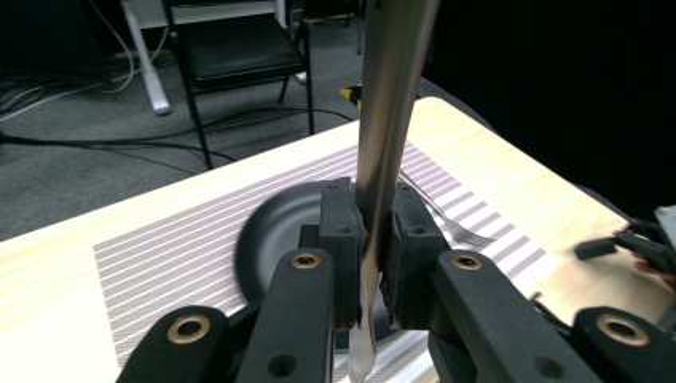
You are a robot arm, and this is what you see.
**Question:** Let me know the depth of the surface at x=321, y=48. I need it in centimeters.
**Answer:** roughly 215.9 centimeters

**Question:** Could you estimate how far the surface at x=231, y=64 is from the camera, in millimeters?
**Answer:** roughly 1124 millimeters

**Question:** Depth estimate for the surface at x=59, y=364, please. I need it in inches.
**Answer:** roughly 11.7 inches

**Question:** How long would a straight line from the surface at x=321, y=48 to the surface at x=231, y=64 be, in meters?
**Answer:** roughly 1.166 meters

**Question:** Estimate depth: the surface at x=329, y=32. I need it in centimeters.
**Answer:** roughly 233.5 centimeters

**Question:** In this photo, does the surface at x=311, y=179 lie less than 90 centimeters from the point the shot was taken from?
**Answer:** yep

